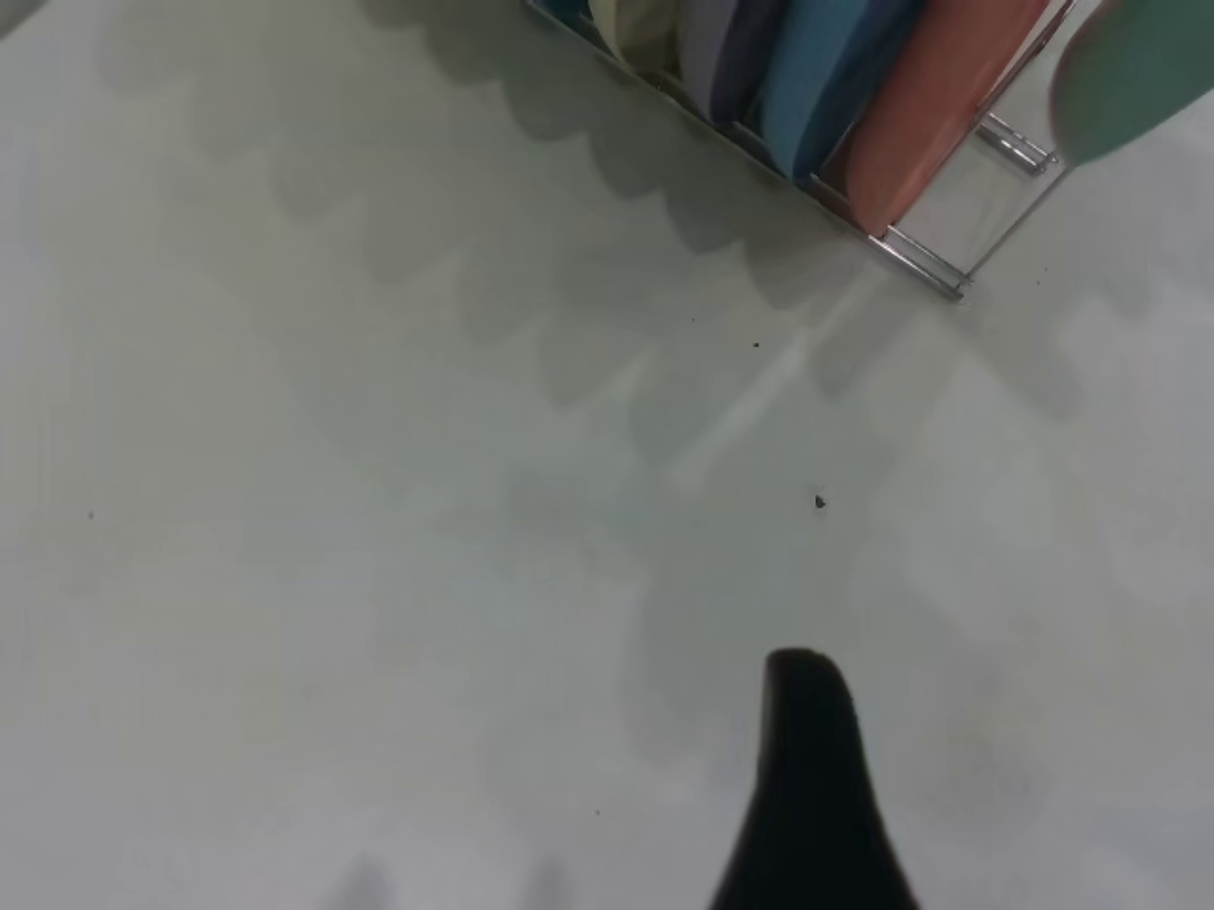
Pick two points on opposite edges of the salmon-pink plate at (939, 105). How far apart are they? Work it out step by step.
Real size ≈ 3.1 cm
Edges: (890, 74), (972, 126)
Size in the image = √((972 - 890)² + (126 - 74)²) = 97 px
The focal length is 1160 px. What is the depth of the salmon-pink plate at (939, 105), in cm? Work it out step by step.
Distance = focal length × real size / size in the image = 1160 × 3.1 / 97 = 37.1 cm
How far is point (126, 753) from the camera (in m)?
0.34
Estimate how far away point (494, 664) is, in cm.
37.8
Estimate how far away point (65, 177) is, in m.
0.40
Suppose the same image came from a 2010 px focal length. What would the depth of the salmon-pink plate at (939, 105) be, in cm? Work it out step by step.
Distance = focal length × real size / size in the image = 2010 × 3.1 / 97 = 64.2 cm
